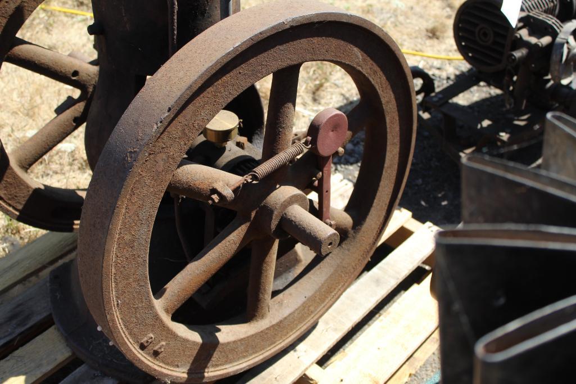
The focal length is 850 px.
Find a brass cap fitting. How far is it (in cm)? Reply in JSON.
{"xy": [222, 128], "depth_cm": 113.9}
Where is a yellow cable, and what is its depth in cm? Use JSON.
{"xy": [406, 53], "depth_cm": 228.5}
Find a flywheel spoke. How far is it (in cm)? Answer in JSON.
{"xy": [204, 265], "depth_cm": 109.8}
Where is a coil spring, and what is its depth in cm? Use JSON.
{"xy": [276, 162], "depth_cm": 107.7}
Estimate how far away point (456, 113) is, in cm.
186.4
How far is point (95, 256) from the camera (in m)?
0.98
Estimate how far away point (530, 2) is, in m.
1.78
